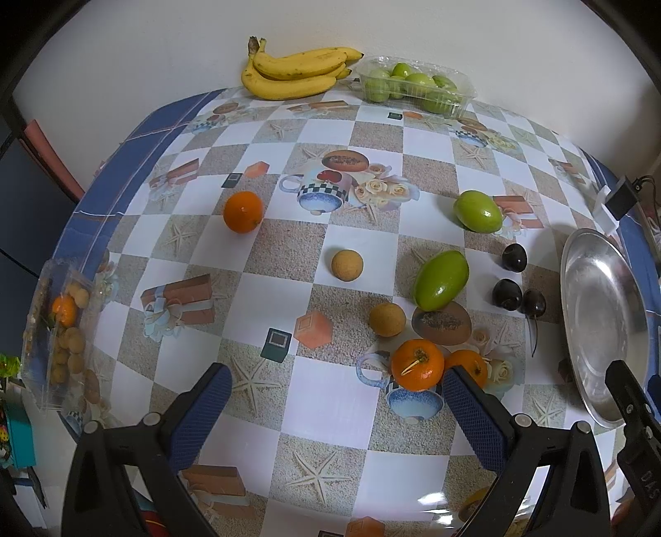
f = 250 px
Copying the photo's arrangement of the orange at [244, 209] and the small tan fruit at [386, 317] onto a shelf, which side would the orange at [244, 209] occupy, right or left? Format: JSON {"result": "left"}
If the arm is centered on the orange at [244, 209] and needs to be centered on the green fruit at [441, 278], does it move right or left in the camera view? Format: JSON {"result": "right"}
